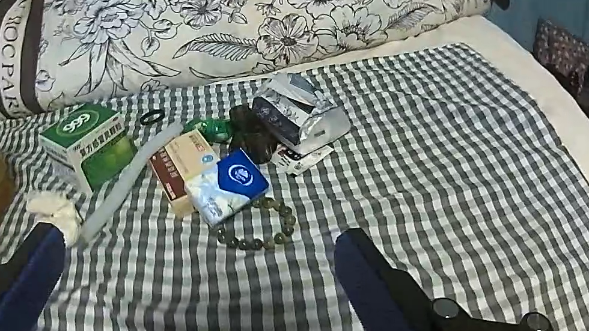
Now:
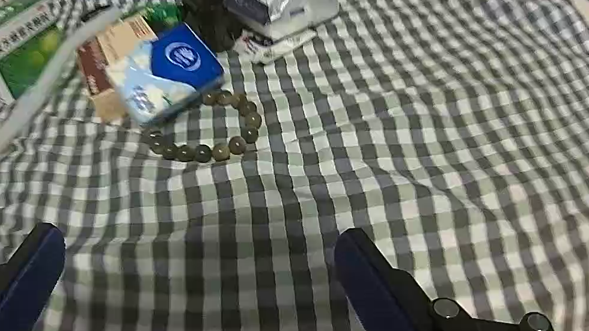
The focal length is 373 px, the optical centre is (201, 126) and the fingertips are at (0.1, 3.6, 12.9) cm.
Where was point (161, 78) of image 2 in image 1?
[226, 192]
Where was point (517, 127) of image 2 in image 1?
[475, 216]
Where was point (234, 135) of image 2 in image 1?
[277, 231]
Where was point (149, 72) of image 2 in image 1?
[218, 187]
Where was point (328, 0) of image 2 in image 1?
[343, 122]
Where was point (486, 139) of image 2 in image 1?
[451, 227]
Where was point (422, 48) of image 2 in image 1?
[412, 157]
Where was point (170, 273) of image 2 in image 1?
[241, 324]
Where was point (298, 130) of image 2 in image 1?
[321, 226]
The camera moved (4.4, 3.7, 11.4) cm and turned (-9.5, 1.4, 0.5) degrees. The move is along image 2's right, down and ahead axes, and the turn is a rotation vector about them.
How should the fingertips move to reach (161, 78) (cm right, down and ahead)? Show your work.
Match in image 1: (226, 192)
Lens distortion: small
With the camera's turn undone = (226, 192) rotated by (9.5, -1.4, -0.5) degrees = (217, 129)
Parallax in x = 217 - 161 = 56 px
Pixels from centre = 217 - 201 = 16 px
Depth = (focal length * move right - pixels from centre * move ahead) / parallax = (373 * 4.4 - 16 * 11.4) / 56 = (1641.2 - 182.4) / 56 = 1458.8 / 56 = 26.1 cm
Right of the camera = (x - centre x) * depth / focal length = (161 - 201) * 26.1 / 373 = -2.8 cm
Down from the camera = (y - centre y) * depth / focal length = (78 - 126) * 26.1 / 373 = -3.4 cm
From the fingertips = (right, down, depth) - fingertips = (-2.8, -3.4, 26.1) - (0.1, 3.6, 12.9) = (-2.9, -7.0, 13.2) cm
Between the fingers? no
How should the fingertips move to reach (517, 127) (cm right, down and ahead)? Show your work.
Match in image 1: (475, 216)
Lens distortion: too large to triangulate
Estimated depth: about 18.7 cm
Right of the camera: about 21.7 cm
Down from the camera: about 0.1 cm
From the fingertips = (right, down, depth) - fingertips = (21.7, 0.1, 18.7) - (0.1, 3.6, 12.9) = (21.6, -3.5, 5.8) cm
Between the fingers? no
